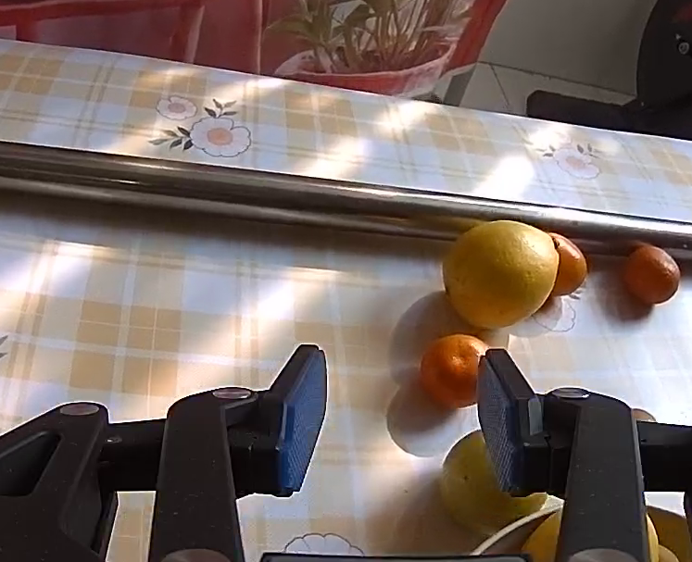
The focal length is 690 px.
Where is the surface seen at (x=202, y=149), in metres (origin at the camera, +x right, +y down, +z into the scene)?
(-0.088, -0.078, 0.411)

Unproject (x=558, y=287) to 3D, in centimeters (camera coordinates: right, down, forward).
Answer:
(12.1, 0.5, 38.5)

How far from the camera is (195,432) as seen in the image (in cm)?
9.4

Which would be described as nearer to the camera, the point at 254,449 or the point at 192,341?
the point at 254,449

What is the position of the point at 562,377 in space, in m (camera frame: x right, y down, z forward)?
(0.116, 0.054, 0.361)

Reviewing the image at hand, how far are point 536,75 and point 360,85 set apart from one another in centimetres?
75.9

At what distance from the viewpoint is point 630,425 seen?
0.092m

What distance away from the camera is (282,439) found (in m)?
0.103

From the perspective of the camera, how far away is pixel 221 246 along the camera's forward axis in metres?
0.363

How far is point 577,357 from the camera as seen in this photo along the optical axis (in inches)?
14.60

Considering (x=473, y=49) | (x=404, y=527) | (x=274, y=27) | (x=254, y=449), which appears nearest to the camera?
(x=254, y=449)

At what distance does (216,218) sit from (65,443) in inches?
11.54

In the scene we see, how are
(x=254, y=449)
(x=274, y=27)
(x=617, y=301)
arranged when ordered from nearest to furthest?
(x=254, y=449) < (x=617, y=301) < (x=274, y=27)

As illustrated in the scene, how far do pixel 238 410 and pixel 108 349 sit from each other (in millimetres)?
220

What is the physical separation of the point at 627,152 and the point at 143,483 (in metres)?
0.533

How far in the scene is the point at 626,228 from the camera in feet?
1.364

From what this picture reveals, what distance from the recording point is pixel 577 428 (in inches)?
3.71

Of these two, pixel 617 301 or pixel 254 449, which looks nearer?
pixel 254 449

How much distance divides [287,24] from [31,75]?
1.492 ft

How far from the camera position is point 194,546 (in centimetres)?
7.0

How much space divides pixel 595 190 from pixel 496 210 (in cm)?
13.2

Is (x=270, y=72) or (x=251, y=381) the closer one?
(x=251, y=381)

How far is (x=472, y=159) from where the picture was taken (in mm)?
474
